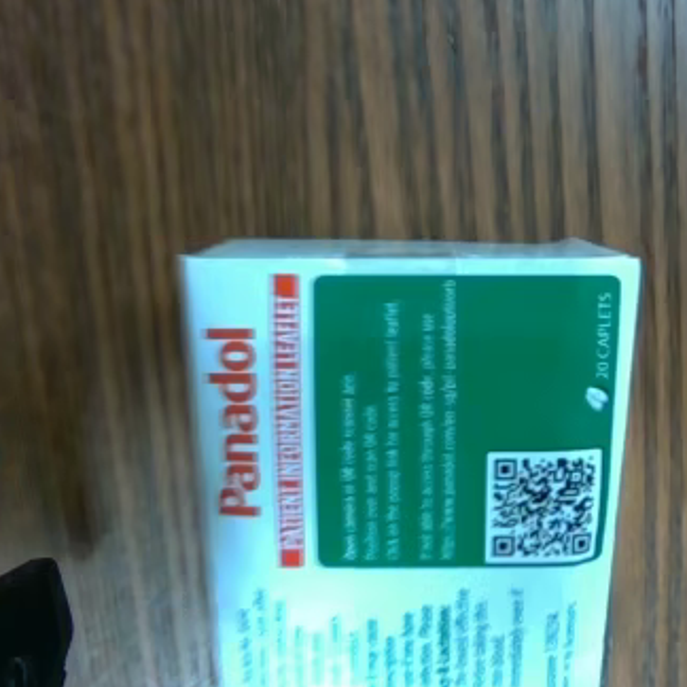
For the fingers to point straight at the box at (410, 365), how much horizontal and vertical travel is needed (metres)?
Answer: The offset is 0.000 m to the left and 0.037 m up.
